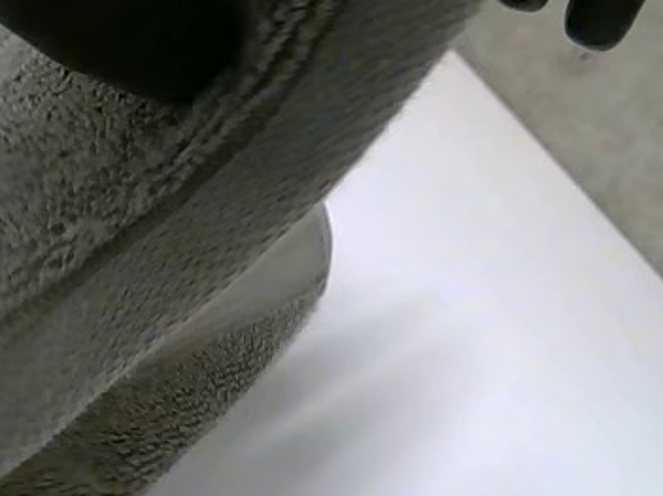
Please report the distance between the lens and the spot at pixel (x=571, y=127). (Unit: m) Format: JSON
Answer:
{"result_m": 0.64}
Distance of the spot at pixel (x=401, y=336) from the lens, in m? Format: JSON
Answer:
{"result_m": 0.39}
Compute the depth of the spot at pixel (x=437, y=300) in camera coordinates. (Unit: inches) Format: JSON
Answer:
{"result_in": 17}
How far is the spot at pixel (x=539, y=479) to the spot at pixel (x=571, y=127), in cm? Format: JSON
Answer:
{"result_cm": 36}
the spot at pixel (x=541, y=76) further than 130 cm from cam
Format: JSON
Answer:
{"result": false}
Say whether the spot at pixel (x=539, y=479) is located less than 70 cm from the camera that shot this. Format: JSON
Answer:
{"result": true}
